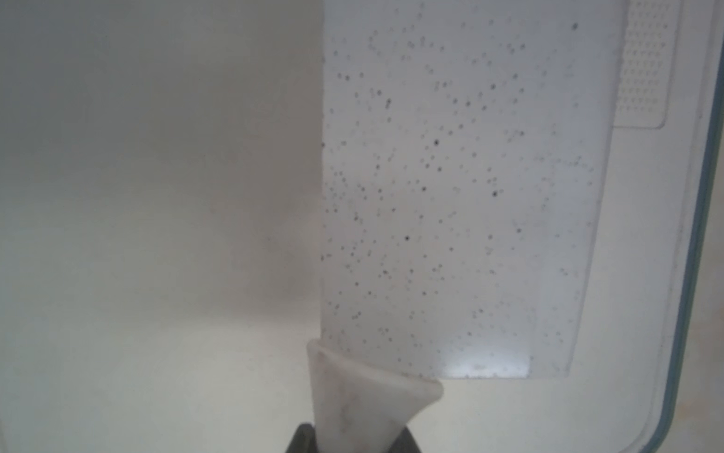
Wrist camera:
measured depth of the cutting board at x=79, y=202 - 12 cm
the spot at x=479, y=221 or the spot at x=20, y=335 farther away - The spot at x=20, y=335
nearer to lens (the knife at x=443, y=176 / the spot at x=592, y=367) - The knife at x=443, y=176
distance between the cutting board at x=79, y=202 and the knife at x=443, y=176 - 14 cm
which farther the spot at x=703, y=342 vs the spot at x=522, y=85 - The spot at x=703, y=342
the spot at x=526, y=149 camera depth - 8 cm
